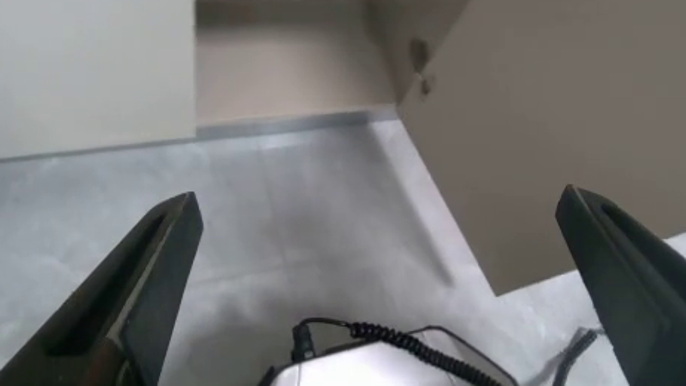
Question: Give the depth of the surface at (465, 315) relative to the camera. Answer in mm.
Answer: Around 938 mm.

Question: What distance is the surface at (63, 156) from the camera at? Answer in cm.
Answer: Roughly 82.3 cm from the viewpoint.

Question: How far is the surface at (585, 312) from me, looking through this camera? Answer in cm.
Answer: Somewhere near 102.0 cm.

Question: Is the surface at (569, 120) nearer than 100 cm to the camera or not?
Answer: Yes.

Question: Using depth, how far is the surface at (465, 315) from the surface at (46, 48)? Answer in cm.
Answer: Approximately 79.7 cm.

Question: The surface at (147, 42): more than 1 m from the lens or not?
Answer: No.

